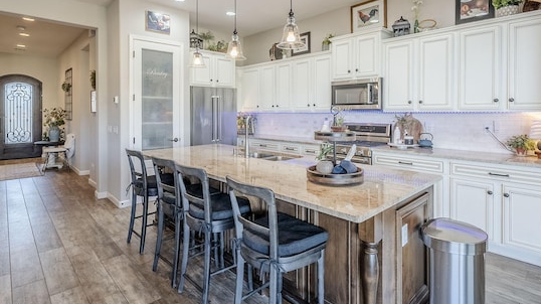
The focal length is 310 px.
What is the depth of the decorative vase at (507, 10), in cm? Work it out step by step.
Edge pixels: (495, 13), (519, 8)
True span ≈ 25.7 cm
Span in pixels = √((519 − 495)² + (13 − 8)²) = 25 px
Distance = focal length × true span ÷ span in pixels = 310 × 25.7 ÷ 25 = 318.7 cm
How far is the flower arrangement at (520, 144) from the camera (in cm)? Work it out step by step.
Edge pixels: (505, 144), (534, 144)
True span ≈ 29.7 cm
Span in pixels = 534 − 505 = 29 px
Distance = focal length × true span ÷ span in pixels = 310 × 29.7 ÷ 29 = 317.5 cm
